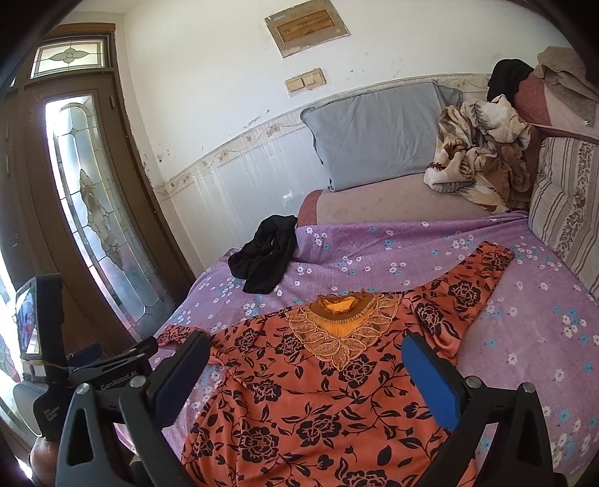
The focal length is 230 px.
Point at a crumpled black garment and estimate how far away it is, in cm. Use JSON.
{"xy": [266, 259], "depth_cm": 80.6}
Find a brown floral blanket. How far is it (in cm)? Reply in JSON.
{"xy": [483, 150], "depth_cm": 52.9}
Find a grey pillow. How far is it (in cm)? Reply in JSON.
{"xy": [374, 135], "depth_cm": 73.1}
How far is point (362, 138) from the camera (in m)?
0.749
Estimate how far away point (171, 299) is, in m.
1.199
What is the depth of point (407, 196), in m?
0.684
